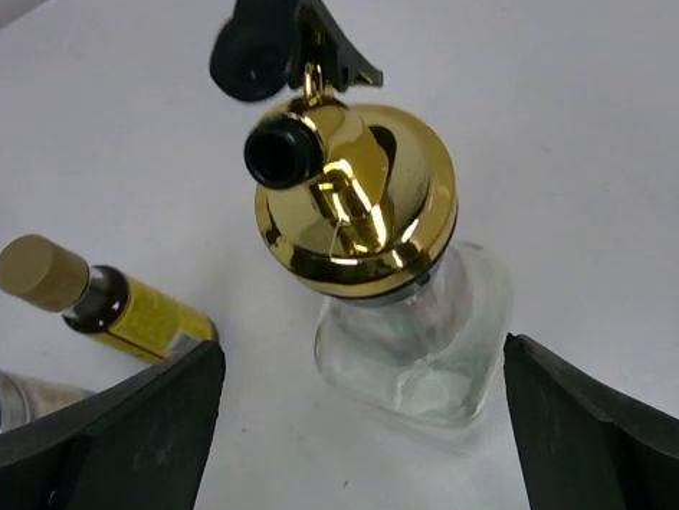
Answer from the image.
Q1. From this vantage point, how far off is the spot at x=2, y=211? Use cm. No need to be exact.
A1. About 47 cm from the camera.

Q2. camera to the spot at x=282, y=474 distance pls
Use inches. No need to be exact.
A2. The depth is 13 in.

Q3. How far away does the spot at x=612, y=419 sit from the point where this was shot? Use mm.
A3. It's roughly 84 mm from the lens.

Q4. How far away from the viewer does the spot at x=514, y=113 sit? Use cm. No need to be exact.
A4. Estimated at 39 cm.

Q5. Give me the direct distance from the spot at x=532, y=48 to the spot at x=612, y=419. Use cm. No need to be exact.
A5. Just about 38 cm.

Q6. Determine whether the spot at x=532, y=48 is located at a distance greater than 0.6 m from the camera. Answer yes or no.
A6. no

